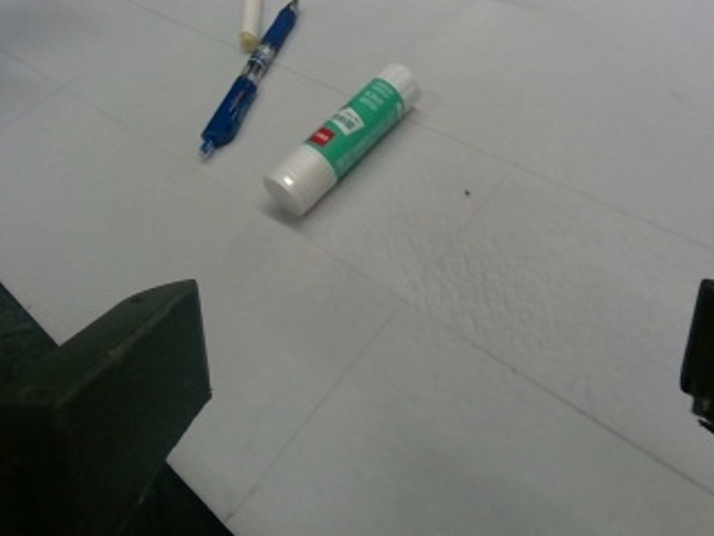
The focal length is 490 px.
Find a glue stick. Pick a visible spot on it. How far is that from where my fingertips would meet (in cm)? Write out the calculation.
Where the fingertips would meet: at (436, 295), depth ~ 11.2 cm
Glue stick: at (344, 139), depth ~ 23.8 cm
Ahead = object depth - fingertip depth = 23.8 - 11.2 = 12.6 cm
Right of the fingertips ~ -3.5 cm
Down from the fingertips ~ -6.9 cm
Straight-line distance = sqrt(ahead**2 + right**2 + down**2) = sqrt(12.6**2 + (-3.5)**2 + (-6.9)**2) = 14.8 cm
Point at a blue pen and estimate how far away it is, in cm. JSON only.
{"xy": [224, 126], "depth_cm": 27.7}
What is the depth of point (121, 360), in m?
0.065
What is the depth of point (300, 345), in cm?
20.9
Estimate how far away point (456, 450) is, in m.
0.178
